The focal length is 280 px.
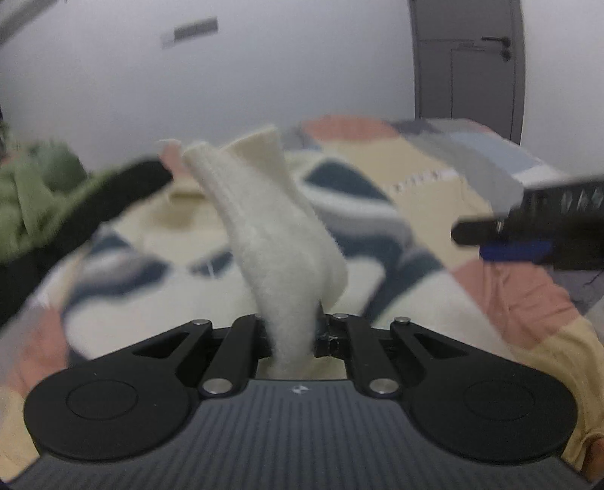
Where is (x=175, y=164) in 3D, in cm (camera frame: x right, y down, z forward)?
(-34.4, -20.4, 68.5)

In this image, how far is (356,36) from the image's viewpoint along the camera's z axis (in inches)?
54.92

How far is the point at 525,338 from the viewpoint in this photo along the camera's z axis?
0.238m

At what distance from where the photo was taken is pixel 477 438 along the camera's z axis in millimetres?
38

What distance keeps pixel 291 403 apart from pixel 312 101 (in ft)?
5.886

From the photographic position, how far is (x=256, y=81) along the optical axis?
1.473m

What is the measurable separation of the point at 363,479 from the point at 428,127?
932mm

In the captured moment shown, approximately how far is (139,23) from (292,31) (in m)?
0.936

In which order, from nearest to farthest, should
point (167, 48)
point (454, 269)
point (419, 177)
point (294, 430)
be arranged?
point (294, 430)
point (454, 269)
point (419, 177)
point (167, 48)

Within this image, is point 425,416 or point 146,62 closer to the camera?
point 425,416

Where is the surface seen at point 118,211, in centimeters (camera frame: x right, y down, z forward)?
(-39.3, -6.1, 50.5)

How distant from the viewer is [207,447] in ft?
0.132

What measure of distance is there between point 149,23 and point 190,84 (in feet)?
1.708

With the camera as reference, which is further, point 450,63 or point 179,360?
point 450,63

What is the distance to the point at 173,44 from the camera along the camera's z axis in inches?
48.15

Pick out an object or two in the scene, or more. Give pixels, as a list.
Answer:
- cream cuff (264, 211)

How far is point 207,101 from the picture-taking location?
1479 millimetres

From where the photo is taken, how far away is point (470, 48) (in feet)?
3.460
